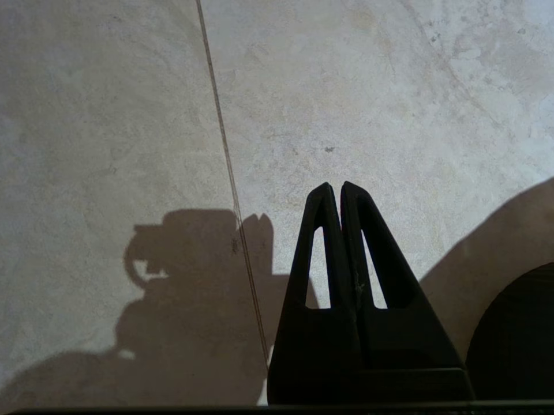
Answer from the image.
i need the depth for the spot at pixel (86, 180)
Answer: about 26.9 centimeters
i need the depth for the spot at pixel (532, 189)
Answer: about 28.1 centimeters
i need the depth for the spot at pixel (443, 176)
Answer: about 27.9 centimeters
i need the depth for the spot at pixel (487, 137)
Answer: about 28.3 centimeters
